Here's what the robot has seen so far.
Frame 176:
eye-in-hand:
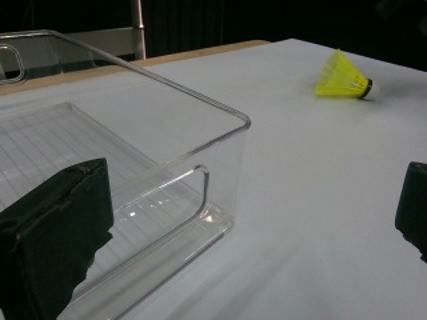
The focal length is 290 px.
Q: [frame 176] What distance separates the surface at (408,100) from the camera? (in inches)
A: 15.6 inches
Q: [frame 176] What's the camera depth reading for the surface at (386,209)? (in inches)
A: 8.4 inches
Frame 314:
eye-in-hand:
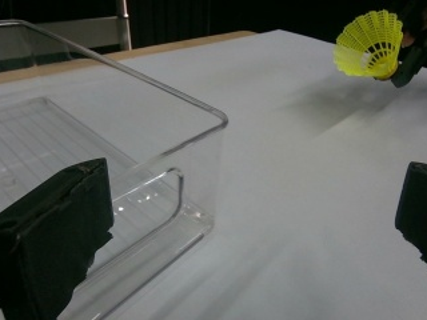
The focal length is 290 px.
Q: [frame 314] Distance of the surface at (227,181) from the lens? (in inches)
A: 8.8 inches
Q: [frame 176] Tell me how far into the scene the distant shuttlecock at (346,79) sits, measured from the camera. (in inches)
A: 14.9 inches
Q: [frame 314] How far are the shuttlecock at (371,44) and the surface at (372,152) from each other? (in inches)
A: 4.1 inches
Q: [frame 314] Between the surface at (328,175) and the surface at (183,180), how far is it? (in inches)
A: 5.9 inches
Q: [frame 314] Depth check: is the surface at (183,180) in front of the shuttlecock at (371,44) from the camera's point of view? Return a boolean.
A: true
